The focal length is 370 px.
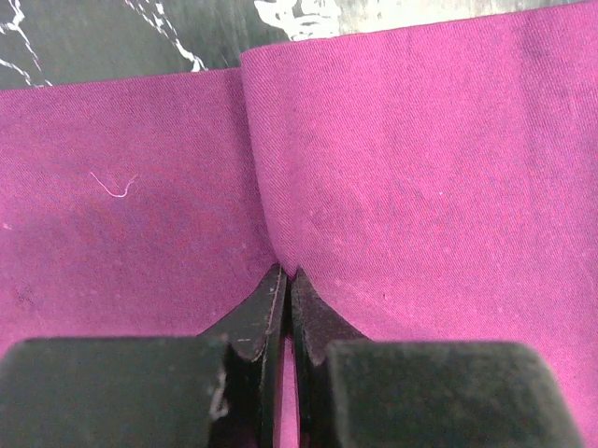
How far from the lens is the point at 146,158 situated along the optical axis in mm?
130

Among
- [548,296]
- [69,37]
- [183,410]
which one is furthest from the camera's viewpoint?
[548,296]

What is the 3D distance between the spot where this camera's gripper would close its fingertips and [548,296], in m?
0.108

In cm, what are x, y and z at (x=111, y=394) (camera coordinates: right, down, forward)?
(-1.5, 1.4, 3.1)

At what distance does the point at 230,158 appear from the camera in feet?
0.432

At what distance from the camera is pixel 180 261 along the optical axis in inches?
5.56

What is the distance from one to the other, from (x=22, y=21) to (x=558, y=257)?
21.0cm

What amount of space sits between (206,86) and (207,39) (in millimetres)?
14

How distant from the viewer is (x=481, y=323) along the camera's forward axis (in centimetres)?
15.2

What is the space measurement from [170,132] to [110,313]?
0.076 m

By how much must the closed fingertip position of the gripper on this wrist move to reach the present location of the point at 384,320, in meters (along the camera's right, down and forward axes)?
(0.040, 0.020, 0.001)

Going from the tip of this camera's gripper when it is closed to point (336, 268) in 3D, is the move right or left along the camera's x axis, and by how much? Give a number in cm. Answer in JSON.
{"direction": "right", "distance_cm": 1.9}

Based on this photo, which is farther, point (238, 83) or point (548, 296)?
point (548, 296)

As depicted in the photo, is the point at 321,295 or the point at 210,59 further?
the point at 321,295

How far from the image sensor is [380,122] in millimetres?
127

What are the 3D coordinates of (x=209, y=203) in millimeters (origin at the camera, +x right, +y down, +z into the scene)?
(-31, -8, 136)

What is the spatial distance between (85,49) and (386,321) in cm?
14.8

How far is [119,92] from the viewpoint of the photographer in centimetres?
12.4

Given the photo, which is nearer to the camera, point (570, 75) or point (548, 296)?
point (570, 75)

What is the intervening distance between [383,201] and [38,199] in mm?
127

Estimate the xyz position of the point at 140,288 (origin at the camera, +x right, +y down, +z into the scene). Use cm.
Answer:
(-6.0, 2.5, 14.3)

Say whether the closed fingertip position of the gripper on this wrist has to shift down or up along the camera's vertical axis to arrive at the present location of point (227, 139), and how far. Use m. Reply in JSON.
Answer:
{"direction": "up", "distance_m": 0.050}

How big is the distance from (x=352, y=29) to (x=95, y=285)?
13.2 centimetres

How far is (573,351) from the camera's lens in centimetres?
15.7

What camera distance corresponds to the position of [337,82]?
0.402 feet

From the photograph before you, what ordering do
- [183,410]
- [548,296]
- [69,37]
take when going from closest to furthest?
[183,410] < [69,37] < [548,296]

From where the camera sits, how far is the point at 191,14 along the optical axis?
0.115m
